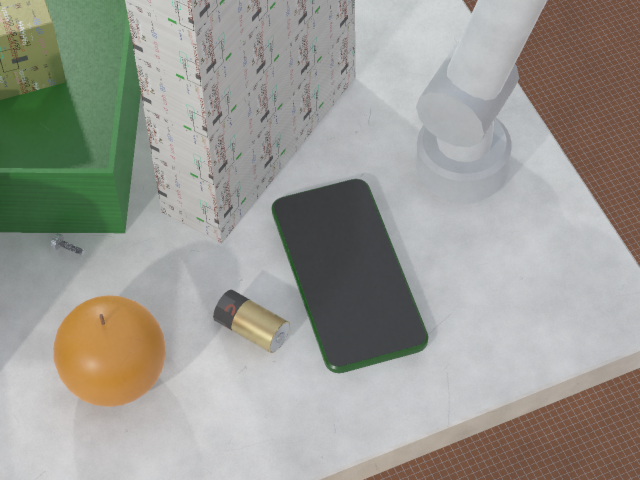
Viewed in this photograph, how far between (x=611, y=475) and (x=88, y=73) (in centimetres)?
91.9

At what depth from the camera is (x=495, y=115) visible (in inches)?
48.41

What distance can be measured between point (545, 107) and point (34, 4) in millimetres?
1136

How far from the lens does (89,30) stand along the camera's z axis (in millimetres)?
1406

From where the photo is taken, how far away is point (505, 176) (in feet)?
4.26

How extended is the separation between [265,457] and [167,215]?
222mm

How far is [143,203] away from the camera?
130.6 centimetres

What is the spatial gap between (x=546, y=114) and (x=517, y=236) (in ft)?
3.51

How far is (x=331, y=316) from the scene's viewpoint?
1.23 meters

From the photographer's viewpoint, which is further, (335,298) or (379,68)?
(379,68)

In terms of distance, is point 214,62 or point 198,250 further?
point 198,250

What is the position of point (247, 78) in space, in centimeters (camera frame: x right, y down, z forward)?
(-5.1, -11.3, 119.1)

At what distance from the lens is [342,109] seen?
4.445 ft

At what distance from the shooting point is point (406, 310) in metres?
1.23

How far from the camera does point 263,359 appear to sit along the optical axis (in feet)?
4.01

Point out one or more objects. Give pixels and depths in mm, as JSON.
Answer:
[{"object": "phone", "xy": [349, 276], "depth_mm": 1252}]

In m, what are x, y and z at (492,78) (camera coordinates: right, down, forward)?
(0.121, -0.113, 1.191)

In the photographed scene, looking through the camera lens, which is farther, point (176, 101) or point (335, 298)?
point (335, 298)
